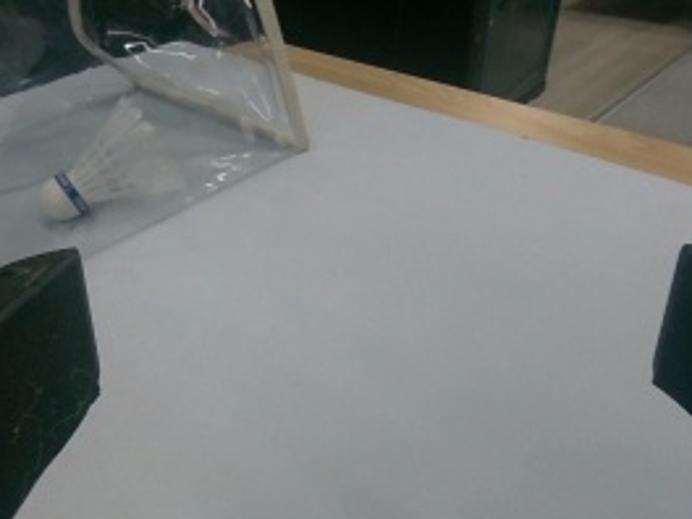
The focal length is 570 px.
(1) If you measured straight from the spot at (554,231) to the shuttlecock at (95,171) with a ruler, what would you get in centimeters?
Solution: 27
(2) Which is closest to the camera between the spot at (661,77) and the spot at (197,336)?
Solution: spot at (197,336)
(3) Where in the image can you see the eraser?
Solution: not in view
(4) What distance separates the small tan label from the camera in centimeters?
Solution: can't see any small tan label
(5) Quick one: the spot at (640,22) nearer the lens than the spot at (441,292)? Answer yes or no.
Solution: no
